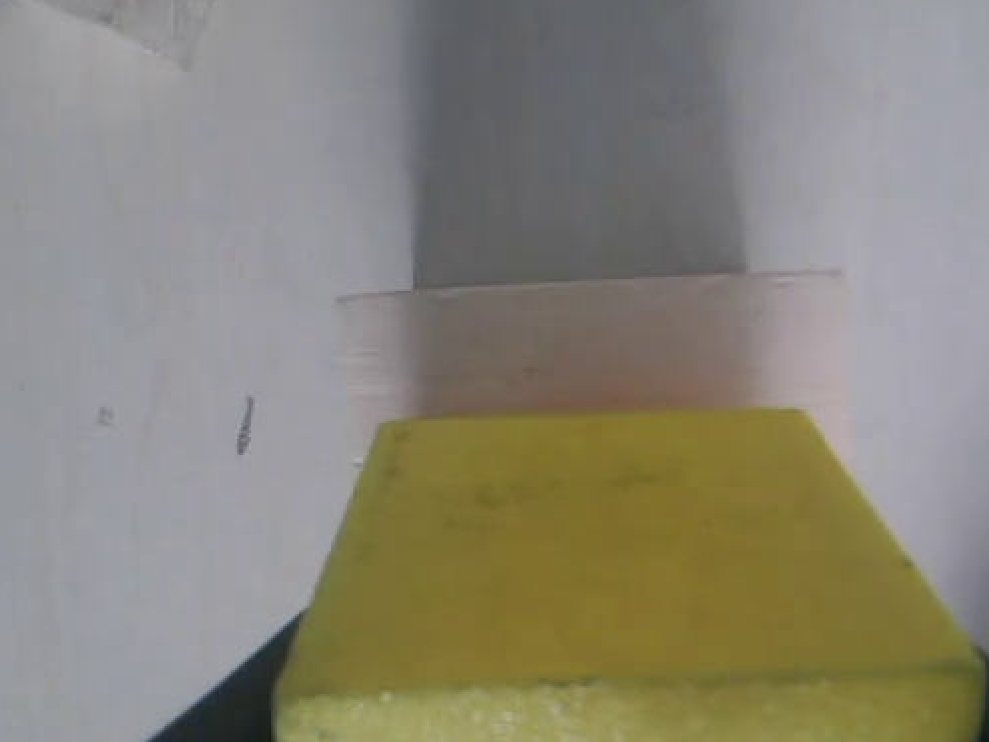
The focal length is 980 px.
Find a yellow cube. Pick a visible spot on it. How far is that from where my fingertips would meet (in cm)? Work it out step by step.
Where the fingertips would meet: at (611, 675), depth ≈ 12.0 cm
Yellow cube: at (627, 667), depth ≈ 7.9 cm
Ahead = object depth − fingertip depth = 7.9 − 12.0 = -4.1 cm
Right of the fingertips ≈ 0.1 cm
Down from the fingertips ≈ -1.2 cm
Distance = √(ahead² + right² + down²) = √((-4.1)² + 0.1² + (-1.2)²) = 4.3 cm
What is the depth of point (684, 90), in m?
0.230
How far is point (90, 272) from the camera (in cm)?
22.9
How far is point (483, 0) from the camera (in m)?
0.226
